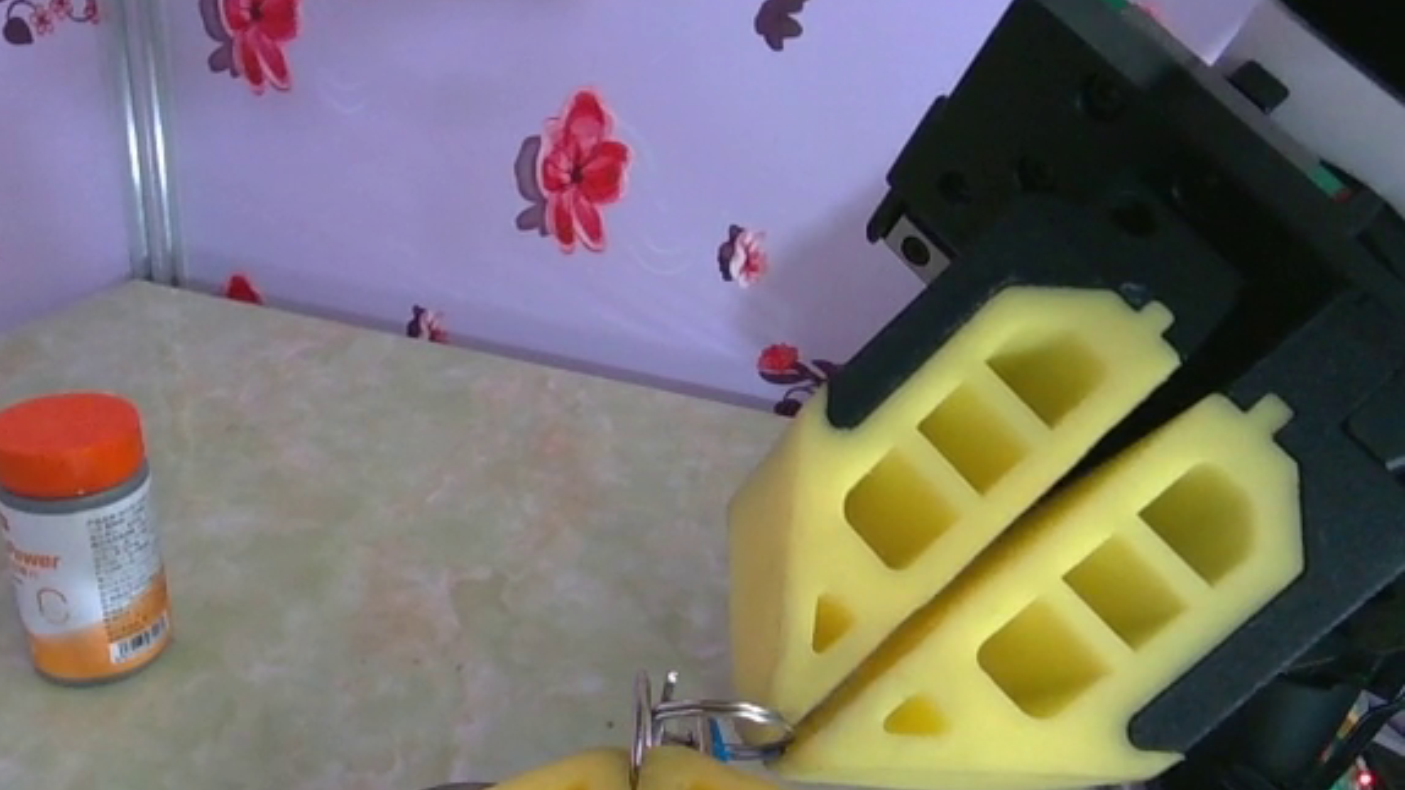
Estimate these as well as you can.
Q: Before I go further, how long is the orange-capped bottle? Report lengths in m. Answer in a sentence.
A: The actual length of the orange-capped bottle is close to 0.115 meters.
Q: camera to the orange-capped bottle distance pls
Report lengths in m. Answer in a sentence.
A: The range from the camera to the orange-capped bottle is 0.342 meters.
